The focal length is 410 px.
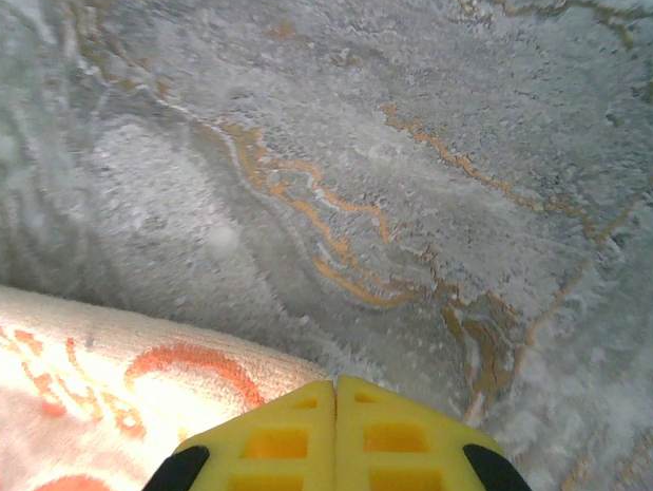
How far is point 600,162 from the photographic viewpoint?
11.3cm

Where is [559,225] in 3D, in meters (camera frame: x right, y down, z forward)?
(0.067, -0.006, 0.116)

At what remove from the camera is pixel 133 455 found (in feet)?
0.49

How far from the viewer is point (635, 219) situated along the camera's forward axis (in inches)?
4.38

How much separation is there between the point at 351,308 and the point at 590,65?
0.323 ft

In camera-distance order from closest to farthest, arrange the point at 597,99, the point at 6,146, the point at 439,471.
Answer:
the point at 439,471
the point at 597,99
the point at 6,146

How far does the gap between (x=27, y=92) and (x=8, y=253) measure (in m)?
0.07

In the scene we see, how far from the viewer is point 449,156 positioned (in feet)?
0.41

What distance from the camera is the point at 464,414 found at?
0.12 metres

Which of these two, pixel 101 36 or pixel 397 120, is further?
pixel 101 36

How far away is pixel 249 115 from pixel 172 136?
1.21 inches

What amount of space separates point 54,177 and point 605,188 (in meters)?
0.19

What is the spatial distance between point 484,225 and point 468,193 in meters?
0.01

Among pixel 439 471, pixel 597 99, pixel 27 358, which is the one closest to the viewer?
pixel 439 471

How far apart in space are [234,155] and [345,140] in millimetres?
39

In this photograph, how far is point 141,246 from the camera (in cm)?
15.3

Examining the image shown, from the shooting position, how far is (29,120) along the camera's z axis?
166 mm

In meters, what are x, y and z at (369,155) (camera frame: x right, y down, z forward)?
(0.014, -0.028, 0.130)

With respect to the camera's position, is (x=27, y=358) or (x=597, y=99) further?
(x=27, y=358)

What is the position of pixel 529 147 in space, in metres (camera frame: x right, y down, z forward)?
(0.059, -0.029, 0.118)

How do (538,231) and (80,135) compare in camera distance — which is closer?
(538,231)

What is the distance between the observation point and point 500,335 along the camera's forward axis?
0.397ft

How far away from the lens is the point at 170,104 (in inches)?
5.85
